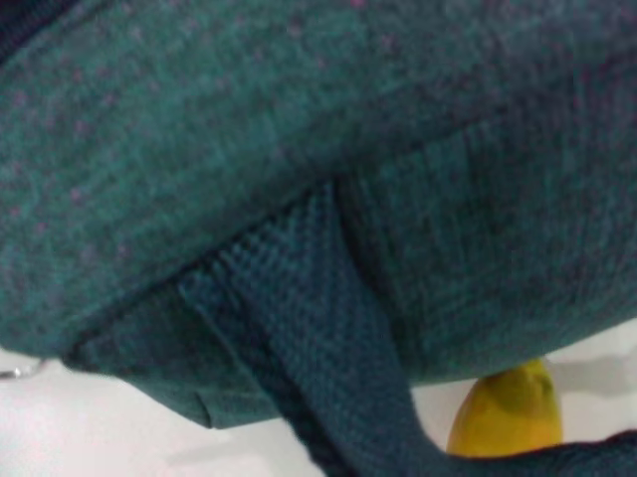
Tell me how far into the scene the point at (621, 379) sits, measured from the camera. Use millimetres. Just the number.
236

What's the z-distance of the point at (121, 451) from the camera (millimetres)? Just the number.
268

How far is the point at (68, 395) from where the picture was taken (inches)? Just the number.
10.7

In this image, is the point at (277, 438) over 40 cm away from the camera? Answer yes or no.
No

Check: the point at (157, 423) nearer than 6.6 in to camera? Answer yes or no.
No

